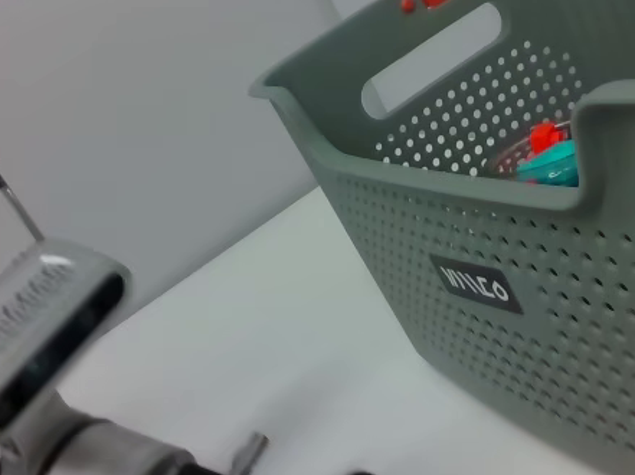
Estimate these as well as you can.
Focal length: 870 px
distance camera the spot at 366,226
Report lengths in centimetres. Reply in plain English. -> Roughly 44.5 cm.
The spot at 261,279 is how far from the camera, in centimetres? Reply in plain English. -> Its depth is about 77.6 cm.
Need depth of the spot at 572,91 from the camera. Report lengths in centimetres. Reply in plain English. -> About 56.9 cm from the camera.
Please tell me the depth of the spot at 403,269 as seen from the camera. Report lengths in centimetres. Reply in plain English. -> The depth is 43.4 cm.
